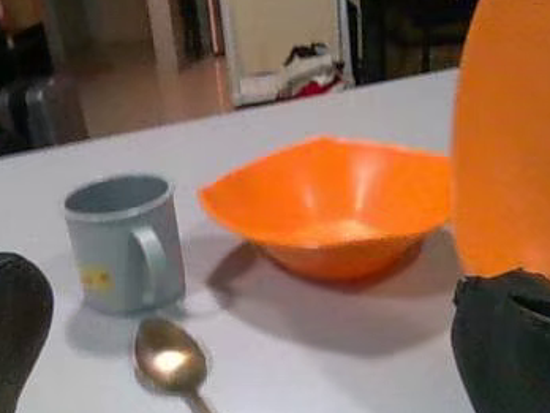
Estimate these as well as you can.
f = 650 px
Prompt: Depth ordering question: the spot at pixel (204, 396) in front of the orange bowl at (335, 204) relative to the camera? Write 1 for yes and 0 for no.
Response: 1

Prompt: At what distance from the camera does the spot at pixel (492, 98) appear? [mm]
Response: 284 millimetres

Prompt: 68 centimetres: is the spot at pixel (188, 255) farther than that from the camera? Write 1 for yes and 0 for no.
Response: 0

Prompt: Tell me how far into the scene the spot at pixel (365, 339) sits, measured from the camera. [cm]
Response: 39.3 centimetres

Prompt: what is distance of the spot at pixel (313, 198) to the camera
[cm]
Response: 54.0 centimetres

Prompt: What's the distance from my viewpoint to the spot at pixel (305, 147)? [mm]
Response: 553 millimetres

